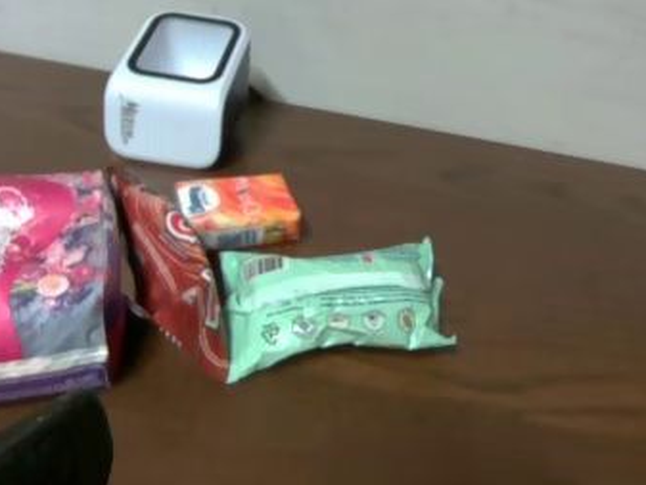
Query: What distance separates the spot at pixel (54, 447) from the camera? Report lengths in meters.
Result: It's roughly 0.086 m from the lens.
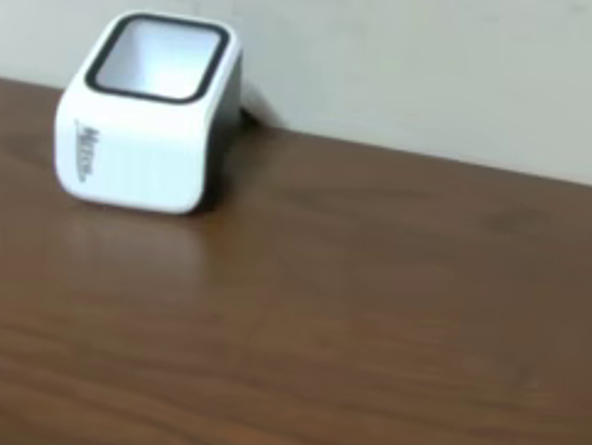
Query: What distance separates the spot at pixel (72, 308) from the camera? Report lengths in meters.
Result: It's roughly 0.414 m from the lens.
